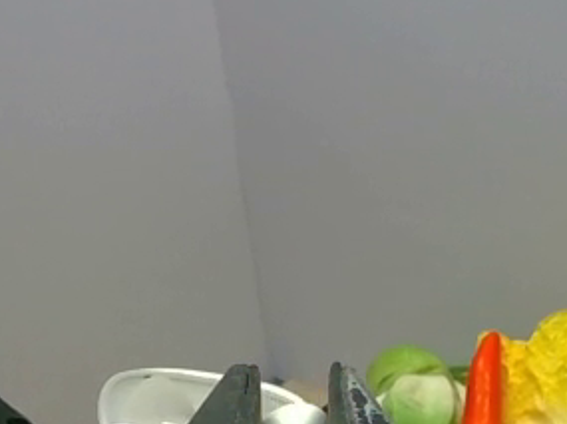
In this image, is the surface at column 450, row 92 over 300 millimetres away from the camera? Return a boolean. True
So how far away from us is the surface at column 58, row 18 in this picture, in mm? It's about 809 millimetres away.
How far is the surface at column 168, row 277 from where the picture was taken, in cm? I'd estimate 92.3 centimetres.
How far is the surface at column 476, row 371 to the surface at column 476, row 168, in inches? 9.2 inches
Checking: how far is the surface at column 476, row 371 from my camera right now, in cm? The surface at column 476, row 371 sits about 59.7 centimetres away.
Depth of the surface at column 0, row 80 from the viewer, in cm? Close to 76.8 centimetres.
